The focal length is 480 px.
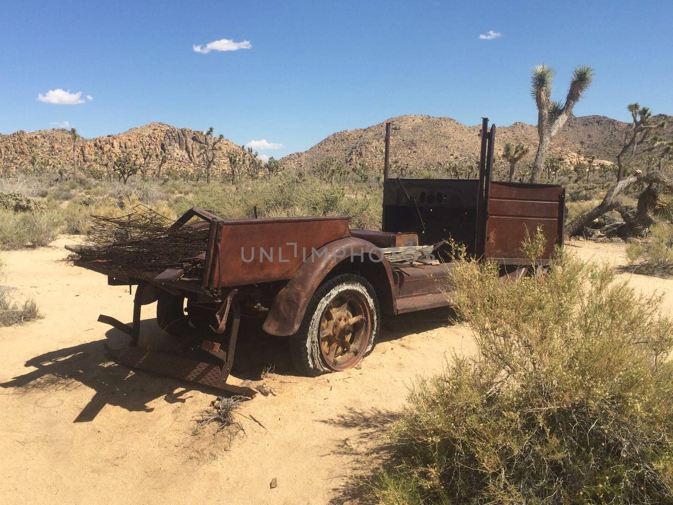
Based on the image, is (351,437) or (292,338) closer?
(351,437)

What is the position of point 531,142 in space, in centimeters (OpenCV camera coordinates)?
(3129, -1769, 7756)

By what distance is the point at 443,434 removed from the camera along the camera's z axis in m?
2.54

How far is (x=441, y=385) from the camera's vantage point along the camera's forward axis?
2.76m

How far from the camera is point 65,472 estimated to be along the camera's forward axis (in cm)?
307

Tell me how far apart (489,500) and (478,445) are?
10.8 inches

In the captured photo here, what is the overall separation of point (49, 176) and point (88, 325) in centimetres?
4201

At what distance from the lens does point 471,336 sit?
554 cm

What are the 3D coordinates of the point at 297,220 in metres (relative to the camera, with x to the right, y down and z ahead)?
(-0.30, -0.25, 3.74)

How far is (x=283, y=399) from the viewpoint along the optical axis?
12.6ft

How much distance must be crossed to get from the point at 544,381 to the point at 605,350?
0.32 meters

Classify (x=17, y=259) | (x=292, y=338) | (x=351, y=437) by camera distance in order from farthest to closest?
(x=17, y=259) > (x=292, y=338) > (x=351, y=437)

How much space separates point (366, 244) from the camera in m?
4.25

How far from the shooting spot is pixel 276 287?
3961mm

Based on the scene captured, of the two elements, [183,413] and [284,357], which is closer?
[183,413]

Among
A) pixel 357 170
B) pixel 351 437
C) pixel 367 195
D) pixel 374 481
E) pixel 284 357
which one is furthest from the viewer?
pixel 357 170

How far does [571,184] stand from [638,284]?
3651cm

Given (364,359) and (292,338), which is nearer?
(292,338)

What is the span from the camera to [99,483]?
2979 mm

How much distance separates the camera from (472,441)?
2463 millimetres

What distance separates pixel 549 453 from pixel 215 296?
219 centimetres

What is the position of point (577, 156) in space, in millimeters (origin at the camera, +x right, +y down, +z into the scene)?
(36769, -14675, 73625)

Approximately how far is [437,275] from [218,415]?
2.67 meters
